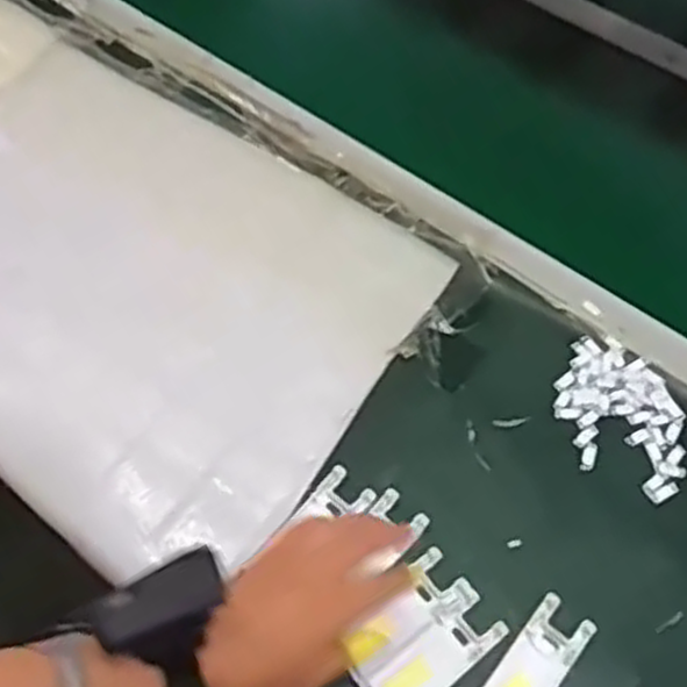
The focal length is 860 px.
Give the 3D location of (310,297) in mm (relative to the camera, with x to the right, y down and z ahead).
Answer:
(-28, -40, 738)

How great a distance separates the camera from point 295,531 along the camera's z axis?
545 mm

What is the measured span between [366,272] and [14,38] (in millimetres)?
467

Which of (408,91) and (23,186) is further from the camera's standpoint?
(408,91)

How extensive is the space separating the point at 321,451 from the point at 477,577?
0.486ft

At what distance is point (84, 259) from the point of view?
73.7 cm

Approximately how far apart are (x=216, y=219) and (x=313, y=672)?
419 mm

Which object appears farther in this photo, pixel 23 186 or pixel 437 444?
pixel 23 186

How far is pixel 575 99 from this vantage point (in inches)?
49.26

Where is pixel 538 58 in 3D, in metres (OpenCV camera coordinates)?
(0.279, -0.408, 1.224)

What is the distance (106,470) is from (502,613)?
1.022 ft

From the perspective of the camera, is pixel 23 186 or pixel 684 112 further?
pixel 684 112

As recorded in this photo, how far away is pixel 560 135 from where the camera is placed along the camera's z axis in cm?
129.0

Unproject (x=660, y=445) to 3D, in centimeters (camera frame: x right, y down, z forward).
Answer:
(25.3, 8.1, 69.1)

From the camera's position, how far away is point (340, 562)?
524mm

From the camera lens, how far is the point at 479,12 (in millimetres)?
1187

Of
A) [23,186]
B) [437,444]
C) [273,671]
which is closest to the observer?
[273,671]

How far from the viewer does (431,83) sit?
127.8cm

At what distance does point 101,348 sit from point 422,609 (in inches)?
12.90

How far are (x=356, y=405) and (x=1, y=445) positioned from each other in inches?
10.97

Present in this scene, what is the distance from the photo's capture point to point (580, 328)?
2.434 ft

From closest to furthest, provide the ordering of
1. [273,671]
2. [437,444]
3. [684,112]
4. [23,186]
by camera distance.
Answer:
[273,671] → [437,444] → [23,186] → [684,112]

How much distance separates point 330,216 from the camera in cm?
79.0
